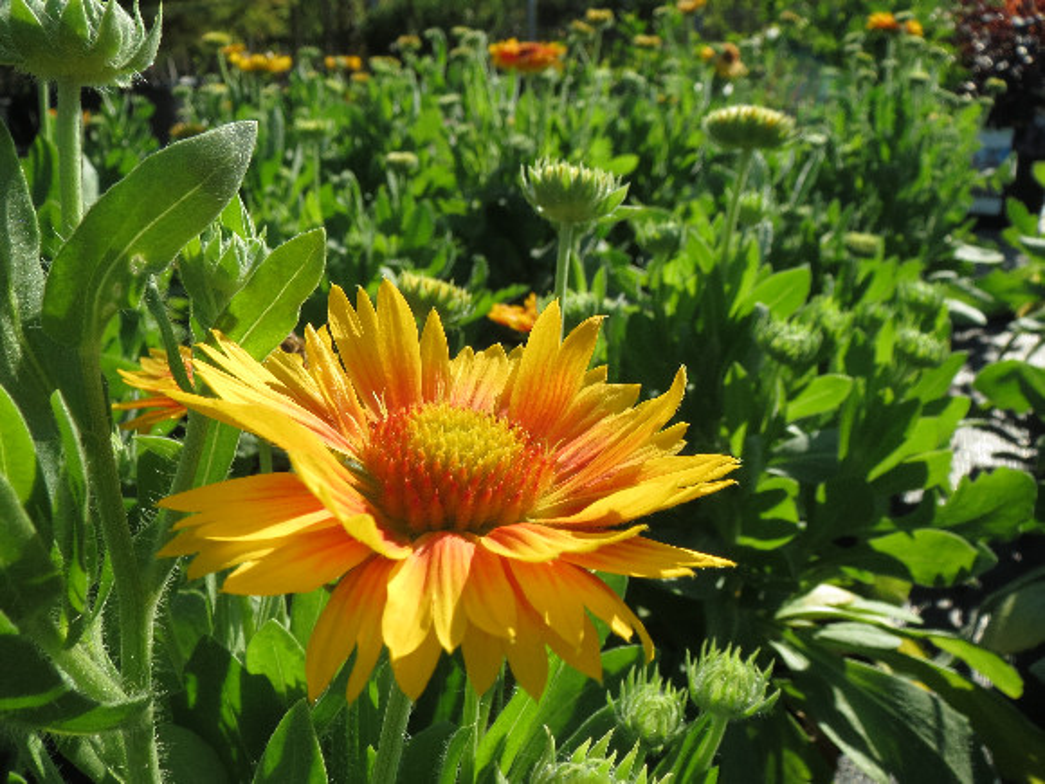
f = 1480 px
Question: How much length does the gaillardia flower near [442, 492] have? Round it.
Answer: 8 cm

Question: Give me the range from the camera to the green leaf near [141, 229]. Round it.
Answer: 20 cm

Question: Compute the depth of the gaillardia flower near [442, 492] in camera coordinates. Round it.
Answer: 23 cm

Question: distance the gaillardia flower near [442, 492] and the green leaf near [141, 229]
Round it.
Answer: 6 cm

